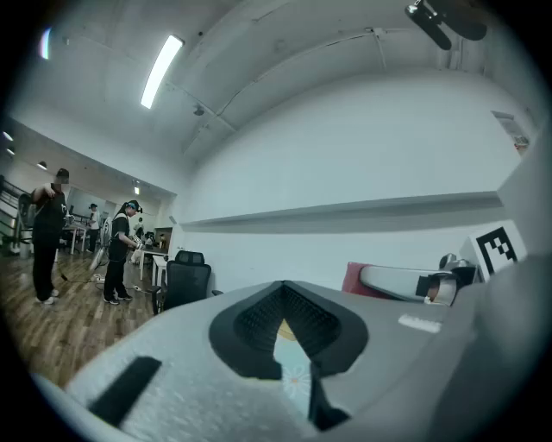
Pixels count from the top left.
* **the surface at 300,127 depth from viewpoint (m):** 1.128
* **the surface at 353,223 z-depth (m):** 0.806
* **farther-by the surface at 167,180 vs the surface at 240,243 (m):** 0.984
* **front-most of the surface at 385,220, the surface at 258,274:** surface at 385,220
